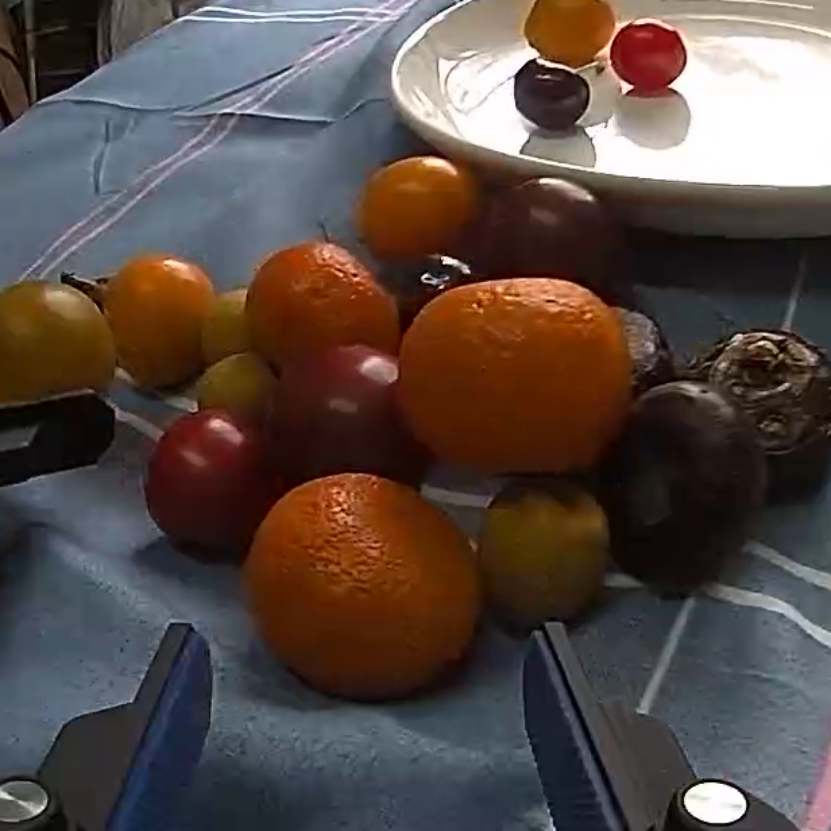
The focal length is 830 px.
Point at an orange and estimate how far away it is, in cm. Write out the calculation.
Pixel: (360, 584)
Edges: (273, 507), (448, 665)
Size in the image = sqrt((448 - 273)^2 + (665 - 507)^2) = 236 px
Physical size ≈ 4.3 cm
Depth = focal length * physical size / size in the image = 830 * 4.3 / 236 = 15.1 cm
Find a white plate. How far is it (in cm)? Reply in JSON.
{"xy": [750, 151], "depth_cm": 26.3}
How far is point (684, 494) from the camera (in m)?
0.145
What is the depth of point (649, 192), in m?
0.207
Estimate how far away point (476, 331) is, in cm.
15.0
